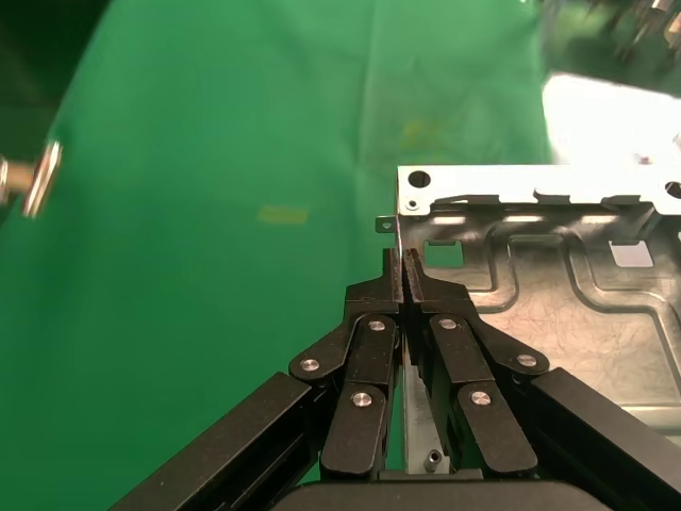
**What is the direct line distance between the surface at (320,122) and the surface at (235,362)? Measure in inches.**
Straight-line distance, the surface at (320,122) to the surface at (235,362): 8.4 in.

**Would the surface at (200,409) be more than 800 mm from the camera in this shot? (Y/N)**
N

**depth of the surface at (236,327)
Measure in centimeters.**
The surface at (236,327) sits 32.4 cm from the camera.

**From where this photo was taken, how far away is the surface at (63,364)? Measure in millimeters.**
From the lens, the surface at (63,364) is about 307 mm away.

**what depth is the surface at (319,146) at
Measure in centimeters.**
The surface at (319,146) has a depth from the camera of 39.5 cm.

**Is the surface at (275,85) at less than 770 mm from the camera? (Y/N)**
Y

